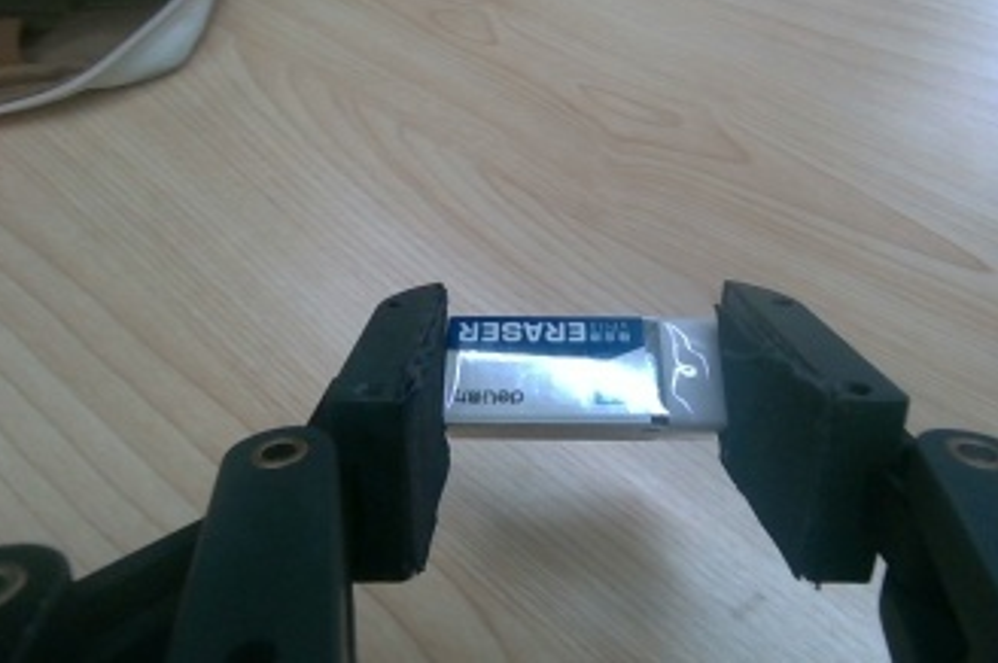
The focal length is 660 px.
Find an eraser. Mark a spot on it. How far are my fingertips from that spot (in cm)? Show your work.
Where the fingertips would meet: pixel (577, 335), depth ~ 11.2 cm
Eraser: pixel (573, 375), depth ~ 8.8 cm
Ahead = object depth - fingertip depth = 8.8 - 11.2 = -2.4 cm
Right of the fingertips ~ -0.2 cm
Down from the fingertips ~ 0.4 cm
Total distance = sqrt(ahead**2 + right**2 + down**2) = sqrt((-2.4)**2 + (-0.2)**2 + 0.4**2) = 2.4 cm
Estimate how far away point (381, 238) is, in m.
0.198
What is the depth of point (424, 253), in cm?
19.4
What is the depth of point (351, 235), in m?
0.199
